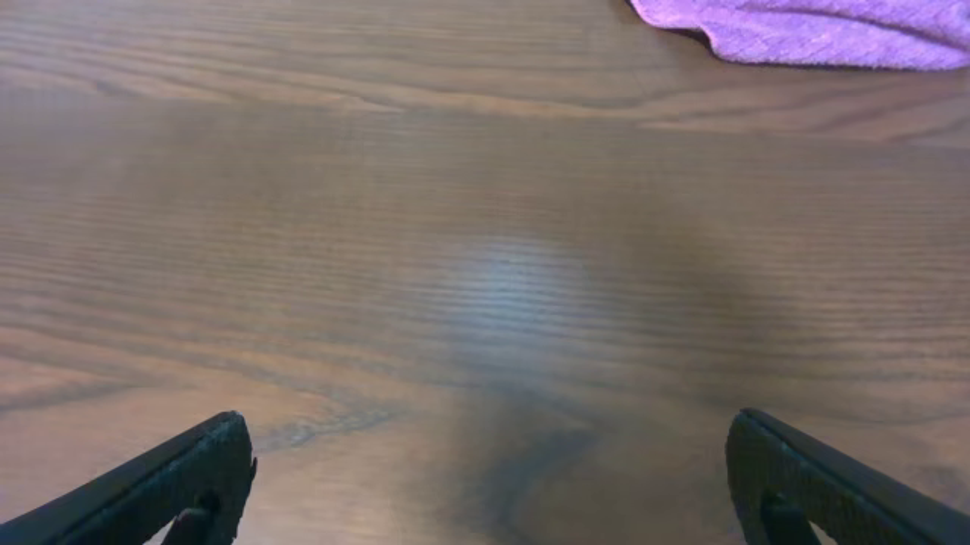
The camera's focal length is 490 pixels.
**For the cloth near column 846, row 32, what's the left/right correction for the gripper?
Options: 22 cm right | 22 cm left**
22 cm right

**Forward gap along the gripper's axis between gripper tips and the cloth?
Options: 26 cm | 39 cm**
26 cm

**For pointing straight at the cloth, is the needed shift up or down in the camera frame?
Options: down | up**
up

